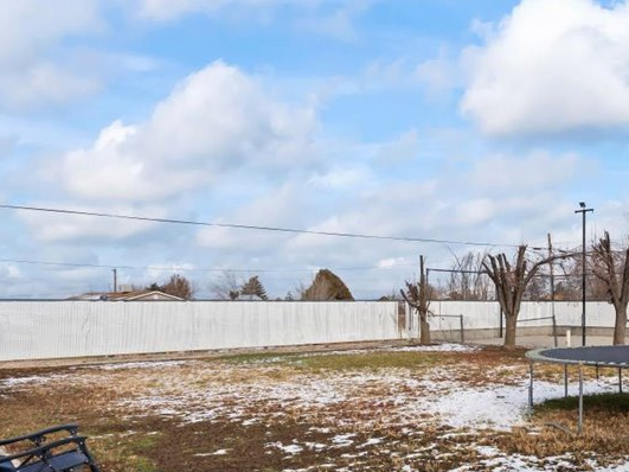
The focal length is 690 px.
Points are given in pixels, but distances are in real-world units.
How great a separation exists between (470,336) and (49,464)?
23.2 meters

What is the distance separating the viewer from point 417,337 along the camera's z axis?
90.8 feet

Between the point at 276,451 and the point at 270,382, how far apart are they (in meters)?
6.68

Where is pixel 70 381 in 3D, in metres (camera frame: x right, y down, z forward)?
(-4.98, 3.13, 15.72)

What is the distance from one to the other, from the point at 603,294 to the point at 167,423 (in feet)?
92.5

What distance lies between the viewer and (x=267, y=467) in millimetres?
6467

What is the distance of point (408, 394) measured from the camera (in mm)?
11108

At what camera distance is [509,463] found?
6108mm

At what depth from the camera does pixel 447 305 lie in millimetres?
26995

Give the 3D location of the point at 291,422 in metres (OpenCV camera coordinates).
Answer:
(-0.26, 2.40, 8.91)

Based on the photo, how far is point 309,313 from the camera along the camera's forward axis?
26.5m

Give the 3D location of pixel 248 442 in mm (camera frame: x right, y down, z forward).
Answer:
(-699, 2281, 7725)

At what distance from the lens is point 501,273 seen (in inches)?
843

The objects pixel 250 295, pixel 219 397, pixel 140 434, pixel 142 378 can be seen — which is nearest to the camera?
pixel 140 434

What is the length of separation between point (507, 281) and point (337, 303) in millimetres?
7708

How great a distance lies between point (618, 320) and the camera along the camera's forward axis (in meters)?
18.9

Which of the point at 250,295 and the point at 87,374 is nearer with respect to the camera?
the point at 87,374

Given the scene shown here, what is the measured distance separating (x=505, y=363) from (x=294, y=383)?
544 centimetres

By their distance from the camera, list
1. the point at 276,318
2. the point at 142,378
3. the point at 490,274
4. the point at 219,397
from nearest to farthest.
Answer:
the point at 219,397, the point at 142,378, the point at 490,274, the point at 276,318

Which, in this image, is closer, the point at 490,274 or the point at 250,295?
the point at 490,274

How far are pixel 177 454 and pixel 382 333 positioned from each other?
69.0 feet

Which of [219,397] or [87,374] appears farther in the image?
[87,374]

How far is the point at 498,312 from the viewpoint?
28.1 meters
